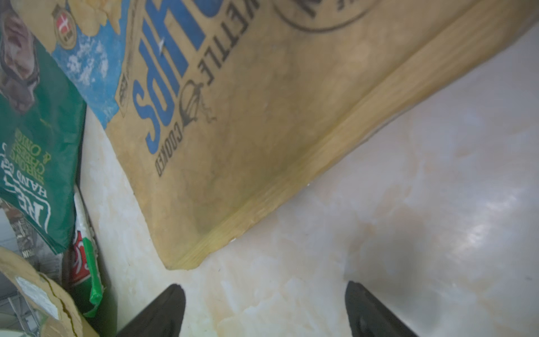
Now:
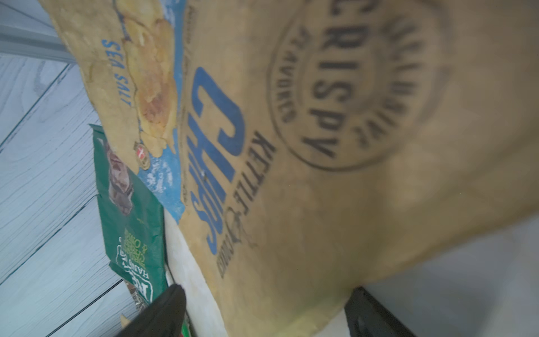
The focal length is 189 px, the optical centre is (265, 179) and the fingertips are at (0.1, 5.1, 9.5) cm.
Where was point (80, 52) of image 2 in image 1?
out of view
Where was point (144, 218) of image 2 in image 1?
[53, 119]
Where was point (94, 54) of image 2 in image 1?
out of view
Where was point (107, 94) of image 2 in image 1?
out of view
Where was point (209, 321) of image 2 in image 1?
[127, 248]
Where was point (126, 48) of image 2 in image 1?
out of view
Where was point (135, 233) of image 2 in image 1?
[34, 137]
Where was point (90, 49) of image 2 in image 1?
out of view
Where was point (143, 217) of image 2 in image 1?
[51, 118]
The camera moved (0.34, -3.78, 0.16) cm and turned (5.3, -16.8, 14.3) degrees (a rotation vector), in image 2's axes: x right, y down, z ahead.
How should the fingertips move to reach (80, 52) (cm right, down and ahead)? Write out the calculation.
Same point in image 1: out of view, so can't triangulate
Depth ≈ 15.8 cm
Right of the camera ≈ -15.5 cm
Down from the camera ≈ -9.9 cm
Offset = (right, down, depth) - fingertips = (-15.5, -9.9, 15.8) - (0.1, 5.1, 9.5) = (-15.6, -15.0, 6.3) cm
Between the fingers? no
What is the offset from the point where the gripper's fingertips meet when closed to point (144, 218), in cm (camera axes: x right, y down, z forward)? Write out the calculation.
Same point in image 1: (53, 119)
Lens distortion: small, but non-square pixels can throw off triangulation
Depth ≈ 24.7 cm
Right of the camera ≈ -15.8 cm
Down from the camera ≈ 4.8 cm
Offset = (right, down, depth) - fingertips = (-15.8, 4.8, 24.7) - (0.1, 5.1, 9.5) = (-15.9, -0.3, 15.2) cm
Between the fingers? no
